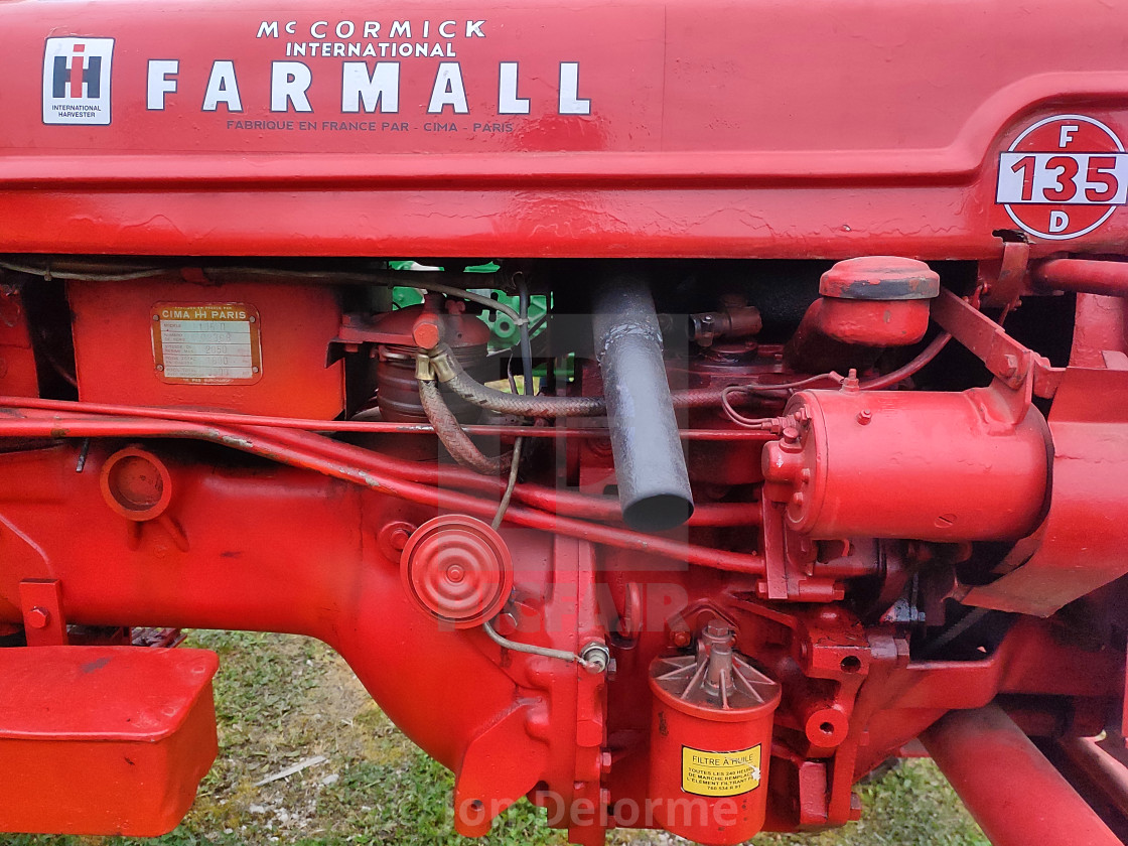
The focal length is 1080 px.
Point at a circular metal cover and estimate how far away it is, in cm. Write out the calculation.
Location: (457, 570)
Opposite edges: (416, 529), (498, 610)
Apparent size = √((498 − 416)² + (610 − 529)²) = 115 px
Real size ≈ 9.8 cm
Depth = focal length × real size ÷ apparent size = 1080 × 9.8 ÷ 115 = 92.0 cm
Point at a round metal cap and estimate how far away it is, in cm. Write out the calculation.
Location: (880, 279)
Opposite edges: (819, 280), (939, 279)
Apparent size = √((939 − 819)² + (280 − 279)²) = 120 px
Real size ≈ 8.9 cm
Depth = focal length × real size ÷ apparent size = 1080 × 8.9 ÷ 120 = 80.1 cm
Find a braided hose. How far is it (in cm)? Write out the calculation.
Location: (457, 433)
Opposite edges: (419, 381), (494, 475)
Apparent size = √((494 − 419)² + (475 − 381)²) = 120 px
Real size ≈ 10.4 cm
Depth = focal length × real size ÷ apparent size = 1080 × 10.4 ÷ 120 = 93.6 cm
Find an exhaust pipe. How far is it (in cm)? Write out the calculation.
Location: (640, 407)
Opposite edges: (617, 276), (660, 529)
Apparent size = √((660 − 617)² + (529 − 276)²) = 257 px
Real size ≈ 18.5 cm
Depth = focal length × real size ÷ apparent size = 1080 × 18.5 ÷ 257 = 77.7 cm
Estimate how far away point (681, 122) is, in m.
0.88
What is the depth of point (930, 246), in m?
0.89
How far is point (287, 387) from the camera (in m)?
1.00
